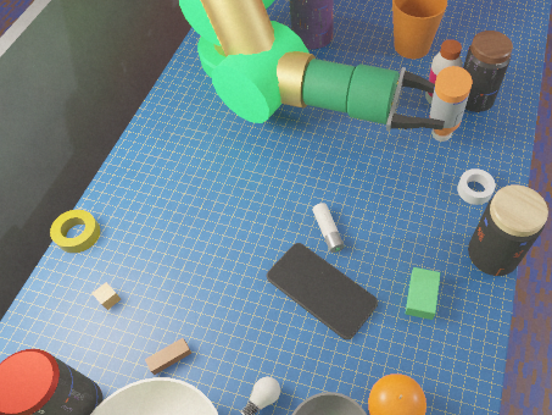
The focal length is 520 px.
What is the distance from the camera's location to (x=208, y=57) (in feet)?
2.88

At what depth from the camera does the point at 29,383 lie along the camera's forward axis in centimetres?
53.2

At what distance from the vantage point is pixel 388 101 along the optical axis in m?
0.69

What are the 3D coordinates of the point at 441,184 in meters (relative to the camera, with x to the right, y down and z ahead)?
(0.246, -0.034, 0.751)

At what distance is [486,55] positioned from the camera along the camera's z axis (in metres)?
0.72

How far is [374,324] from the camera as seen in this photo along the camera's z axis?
0.65m

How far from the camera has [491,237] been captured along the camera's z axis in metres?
0.60

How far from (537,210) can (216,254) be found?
416mm

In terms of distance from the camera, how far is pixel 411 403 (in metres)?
0.54

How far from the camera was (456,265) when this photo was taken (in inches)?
26.82

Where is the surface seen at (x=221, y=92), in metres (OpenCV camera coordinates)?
(-0.076, -0.166, 0.782)

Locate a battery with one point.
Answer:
[328, 227]

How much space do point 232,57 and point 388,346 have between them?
43.4 centimetres
